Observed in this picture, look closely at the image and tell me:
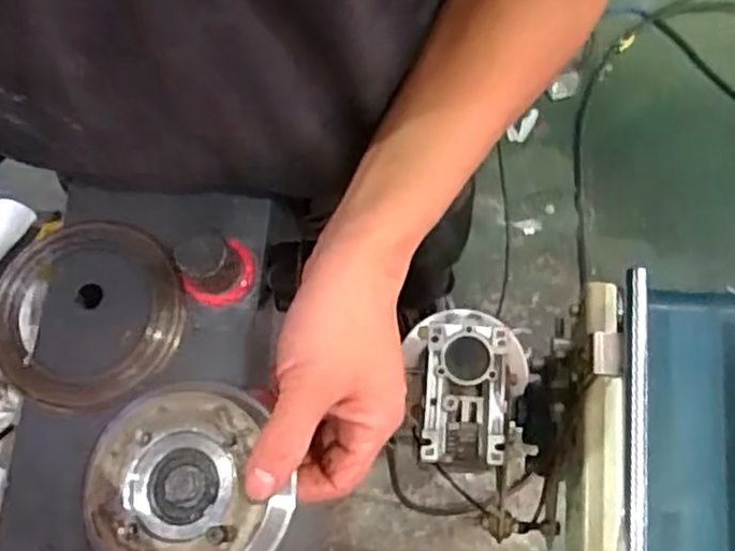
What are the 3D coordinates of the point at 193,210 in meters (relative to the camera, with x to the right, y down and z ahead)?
(-0.093, -0.035, 0.405)

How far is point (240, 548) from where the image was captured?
34.2cm

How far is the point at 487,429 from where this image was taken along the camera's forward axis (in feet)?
2.072

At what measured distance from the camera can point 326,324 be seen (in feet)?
1.118

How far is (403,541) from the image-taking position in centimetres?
123.6

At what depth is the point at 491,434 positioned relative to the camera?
0.629 m

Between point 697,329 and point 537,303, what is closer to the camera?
point 697,329

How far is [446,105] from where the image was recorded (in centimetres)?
36.0

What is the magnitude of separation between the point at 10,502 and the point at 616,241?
3.813ft

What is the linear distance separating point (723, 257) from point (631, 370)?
3.079 ft

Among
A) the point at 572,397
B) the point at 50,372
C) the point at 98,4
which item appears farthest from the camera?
the point at 572,397

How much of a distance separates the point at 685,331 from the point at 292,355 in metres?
0.350

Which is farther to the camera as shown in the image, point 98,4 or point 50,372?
point 50,372

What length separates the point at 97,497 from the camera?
0.355 meters

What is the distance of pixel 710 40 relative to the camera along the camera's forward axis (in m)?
1.433

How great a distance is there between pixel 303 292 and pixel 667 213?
115.9 centimetres

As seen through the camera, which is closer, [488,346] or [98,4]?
[98,4]

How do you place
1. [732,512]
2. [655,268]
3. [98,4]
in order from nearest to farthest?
[98,4]
[732,512]
[655,268]

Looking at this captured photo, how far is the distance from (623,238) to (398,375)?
1079 mm

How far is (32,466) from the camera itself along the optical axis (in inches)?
14.95

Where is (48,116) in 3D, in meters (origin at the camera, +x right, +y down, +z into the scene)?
(-0.148, -0.074, 0.352)

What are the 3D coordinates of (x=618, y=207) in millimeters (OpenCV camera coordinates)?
(468, -127, 1354)

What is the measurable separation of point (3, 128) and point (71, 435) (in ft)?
0.525
